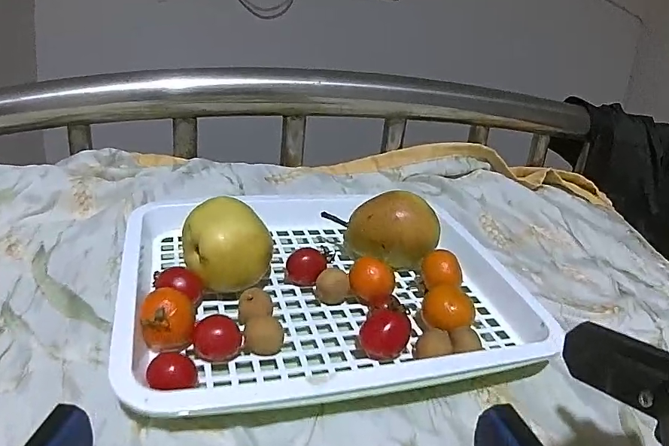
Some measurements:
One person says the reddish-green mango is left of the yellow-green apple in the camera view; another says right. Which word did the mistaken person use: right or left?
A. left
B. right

A.

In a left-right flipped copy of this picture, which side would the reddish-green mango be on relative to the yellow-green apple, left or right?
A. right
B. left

B.

